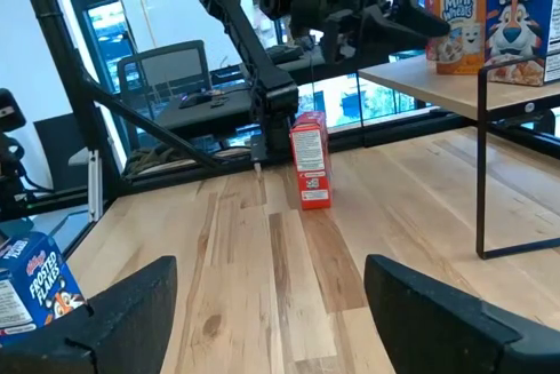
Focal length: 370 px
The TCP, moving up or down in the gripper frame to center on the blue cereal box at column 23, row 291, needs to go 113 mm down.
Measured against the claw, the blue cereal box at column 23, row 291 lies left.
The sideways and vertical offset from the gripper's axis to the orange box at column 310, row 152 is 82 mm right and 53 mm down.
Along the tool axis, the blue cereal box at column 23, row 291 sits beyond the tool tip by 158 mm.
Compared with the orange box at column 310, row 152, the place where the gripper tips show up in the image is lower.
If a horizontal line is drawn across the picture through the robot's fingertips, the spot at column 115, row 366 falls below it.
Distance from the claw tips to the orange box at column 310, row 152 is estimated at 409 mm.
